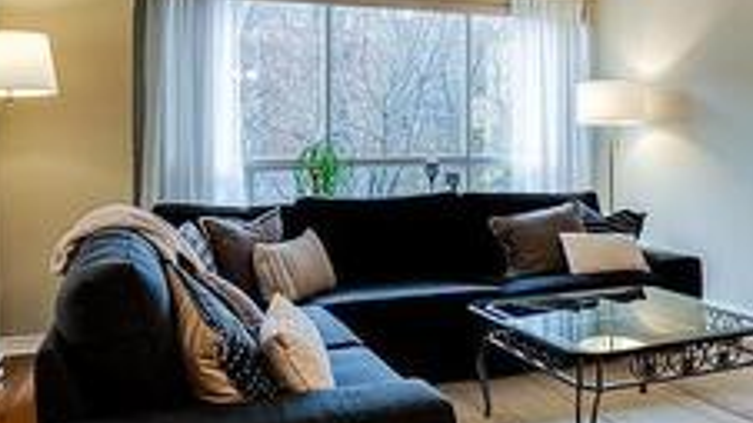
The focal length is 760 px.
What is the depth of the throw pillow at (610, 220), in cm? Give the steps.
Edge pixels: (581, 217), (645, 224)
Actual size ≈ 36.7 cm
Apparent size = √((645 − 581)² + (224 − 217)²) = 64 px
Depth = focal length × actual size ÷ apparent size = 760 × 36.7 ÷ 64 = 435.8 cm
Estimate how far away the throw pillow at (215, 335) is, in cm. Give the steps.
Edge pixels: (180, 268), (213, 404)
Actual size ≈ 33.1 cm
Apparent size = √((213 − 180)² + (404 − 268)²) = 140 px
Depth = focal length × actual size ÷ apparent size = 760 × 33.1 ÷ 140 = 179.7 cm
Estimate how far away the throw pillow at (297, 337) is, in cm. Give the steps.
Edge pixels: (273, 294), (316, 392)
Actual size ≈ 26.2 cm
Apparent size = √((316 − 273)² + (392 − 294)²) = 107 px
Depth = focal length × actual size ÷ apparent size = 760 × 26.2 ÷ 107 = 186.1 cm
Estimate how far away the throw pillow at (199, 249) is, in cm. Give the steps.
Edge pixels: (186, 220), (216, 273)
Actual size ≈ 26.9 cm
Apparent size = √((216 − 186)² + (273 − 220)²) = 61 px
Depth = focal length × actual size ÷ apparent size = 760 × 26.9 ÷ 61 = 335.1 cm
